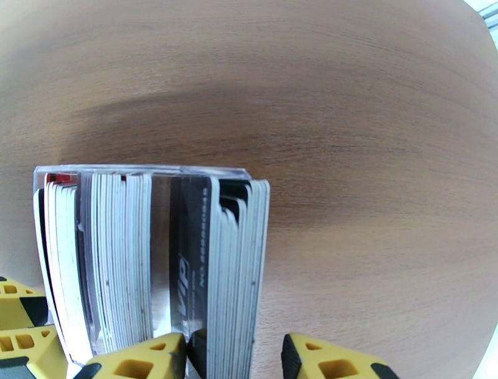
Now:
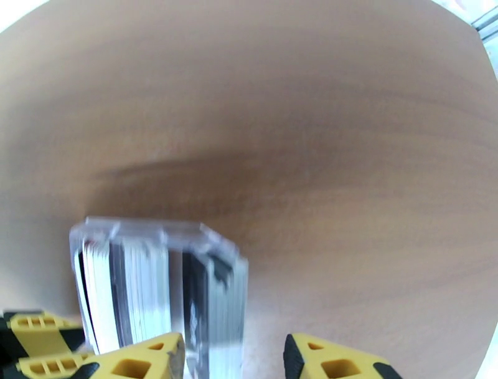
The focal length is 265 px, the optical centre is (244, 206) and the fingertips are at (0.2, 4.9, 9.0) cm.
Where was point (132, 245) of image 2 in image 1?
[104, 171]
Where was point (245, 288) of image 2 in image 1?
[263, 218]
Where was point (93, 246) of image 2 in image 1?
[57, 181]
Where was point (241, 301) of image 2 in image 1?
[259, 235]
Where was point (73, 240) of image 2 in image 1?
[37, 178]
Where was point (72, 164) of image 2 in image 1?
[51, 105]
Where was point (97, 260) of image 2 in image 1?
[60, 198]
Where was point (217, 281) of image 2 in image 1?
[222, 208]
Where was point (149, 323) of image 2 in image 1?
[120, 282]
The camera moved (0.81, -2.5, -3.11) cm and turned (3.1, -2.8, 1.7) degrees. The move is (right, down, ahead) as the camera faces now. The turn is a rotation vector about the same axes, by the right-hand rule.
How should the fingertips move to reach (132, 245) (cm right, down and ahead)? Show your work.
In image 1: (104, 171)
Lens distortion: too large to triangulate
Depth by eye ≈ 11.8 cm
Right of the camera ≈ -5.4 cm
Down from the camera ≈ 1.9 cm
Offset = (right, down, depth) - fingertips = (-5.4, 1.9, 11.8) - (0.2, 4.9, 9.0) = (-5.6, -3.0, 2.8) cm
If I closed now, would that point be between the fingertips? no
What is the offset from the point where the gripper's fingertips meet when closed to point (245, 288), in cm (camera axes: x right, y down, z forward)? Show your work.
In image 1: (263, 218)
Lens distortion: small
Corrected for the turn = (263, 218) rotated by (-3.1, 2.8, -1.7) degrees = (277, 232)
Shift in y = 232 - 288 = -56 px
Pixels from centre = 232 - 206 = 26 px
Depth = (focal length * move down - pixels from centre * move ahead) / shift = (265 * (-2.5) - 26 * (-3.11)) / (-56) = (-662.5 - (-80.86)) / (-56) = -581.64 / (-56) = 10.4 cm
Right of the camera = (x - centre x) * depth / focal length = (245 - 244) * 10.4 / 265 = 0.0 cm
Down from the camera = (y - centre y) * depth / focal length = (288 - 206) * 10.4 / 265 = 3.2 cm
Offset = (right, down, depth) - fingertips = (0.0, 3.2, 10.4) - (0.2, 4.9, 9.0) = (-0.2, -1.7, 1.4) cm
If I closed now, would that point be between the fingertips? no
